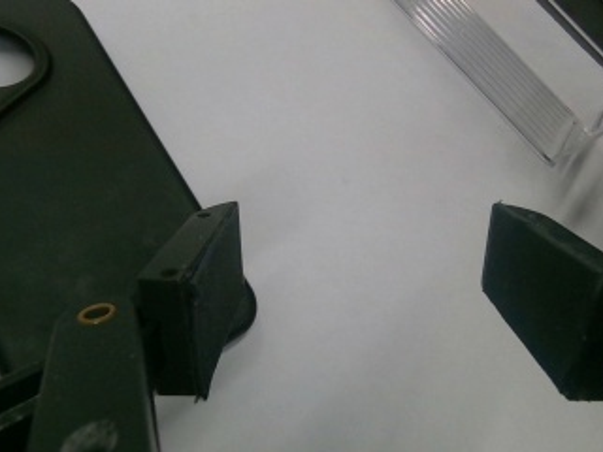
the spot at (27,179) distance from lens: 14.1 centimetres.
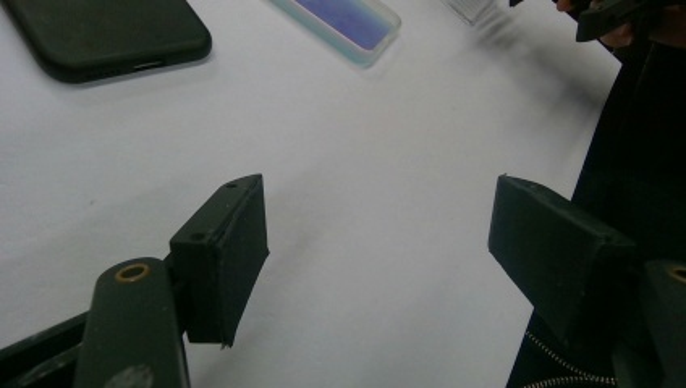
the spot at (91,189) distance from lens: 13.8 centimetres.
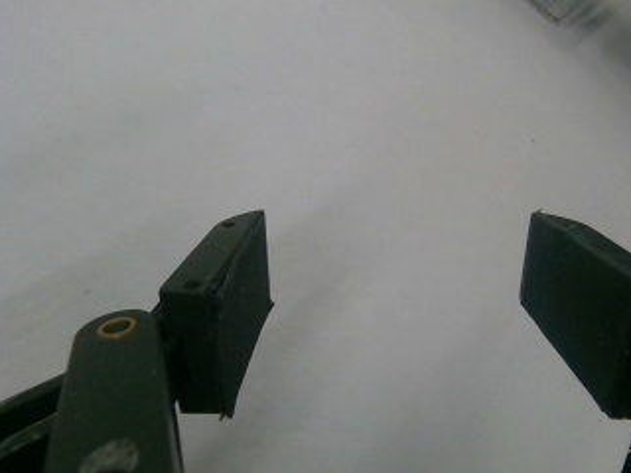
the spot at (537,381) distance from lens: 17.1 centimetres.
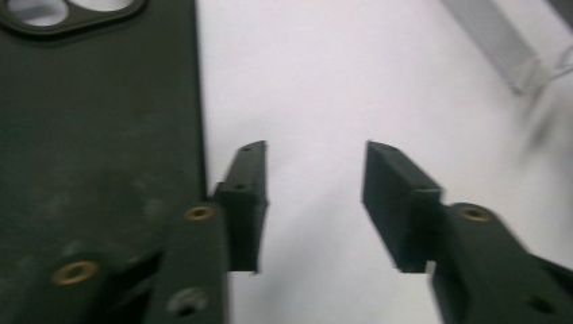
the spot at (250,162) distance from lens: 9.3 centimetres.
